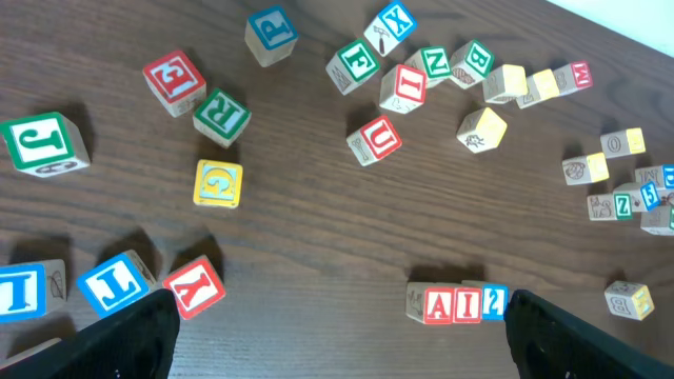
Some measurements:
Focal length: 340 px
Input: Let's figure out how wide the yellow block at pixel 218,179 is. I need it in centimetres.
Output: About 3.0 cm across.
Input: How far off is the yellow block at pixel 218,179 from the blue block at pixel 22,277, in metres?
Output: About 0.121 m.
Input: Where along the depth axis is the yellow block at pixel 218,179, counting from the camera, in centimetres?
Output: About 23.6 cm.
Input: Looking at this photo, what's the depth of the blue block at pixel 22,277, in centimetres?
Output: It's 19.4 cm away.
